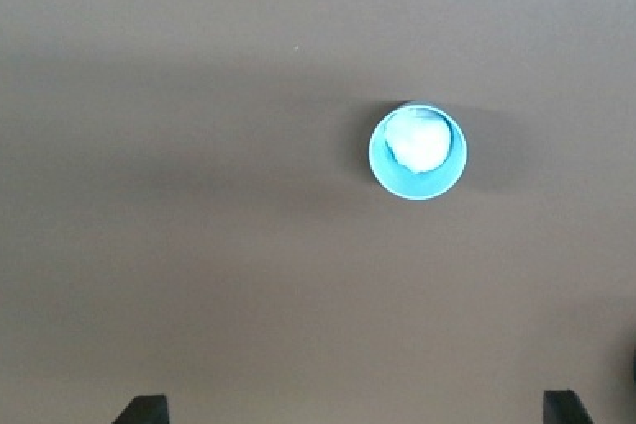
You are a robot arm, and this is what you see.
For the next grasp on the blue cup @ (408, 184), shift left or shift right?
right
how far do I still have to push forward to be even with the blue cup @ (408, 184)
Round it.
approximately 39 centimeters
